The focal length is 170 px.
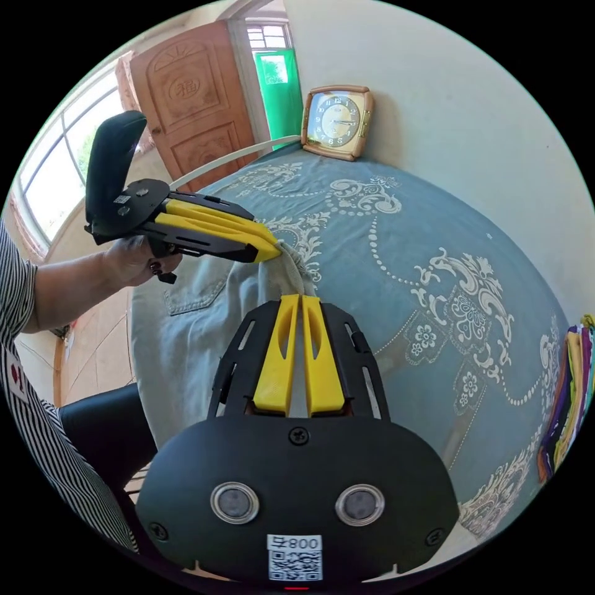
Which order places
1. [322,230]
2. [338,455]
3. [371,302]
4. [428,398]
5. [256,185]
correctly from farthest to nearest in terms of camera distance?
1. [256,185]
2. [322,230]
3. [371,302]
4. [428,398]
5. [338,455]

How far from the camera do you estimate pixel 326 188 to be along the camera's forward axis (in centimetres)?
53.2

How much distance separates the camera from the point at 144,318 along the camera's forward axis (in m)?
0.283

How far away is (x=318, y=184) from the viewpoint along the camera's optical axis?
554 millimetres

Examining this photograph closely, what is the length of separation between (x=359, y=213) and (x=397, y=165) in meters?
0.524

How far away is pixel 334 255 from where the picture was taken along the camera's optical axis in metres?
0.366

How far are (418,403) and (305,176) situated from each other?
0.797 meters

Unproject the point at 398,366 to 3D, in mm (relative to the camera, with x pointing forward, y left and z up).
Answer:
(237, -157, -100)

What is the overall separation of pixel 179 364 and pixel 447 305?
20.35 inches

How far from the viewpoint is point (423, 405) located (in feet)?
0.651

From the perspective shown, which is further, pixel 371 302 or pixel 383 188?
pixel 383 188

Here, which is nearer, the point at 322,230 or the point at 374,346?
the point at 374,346

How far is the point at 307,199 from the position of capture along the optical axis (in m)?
0.502

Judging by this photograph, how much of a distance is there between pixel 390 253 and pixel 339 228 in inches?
5.54

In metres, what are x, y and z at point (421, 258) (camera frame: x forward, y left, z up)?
(0.336, -0.282, 0.104)

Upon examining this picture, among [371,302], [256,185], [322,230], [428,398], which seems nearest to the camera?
[428,398]

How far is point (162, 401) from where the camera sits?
20.7 centimetres

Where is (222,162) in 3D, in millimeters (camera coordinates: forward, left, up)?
(674, 403, 729)

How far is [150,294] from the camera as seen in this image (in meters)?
0.321

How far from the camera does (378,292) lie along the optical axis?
1.011 ft

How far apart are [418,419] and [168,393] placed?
1.318 feet

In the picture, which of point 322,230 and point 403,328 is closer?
point 403,328

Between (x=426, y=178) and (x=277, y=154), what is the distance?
2.631 ft
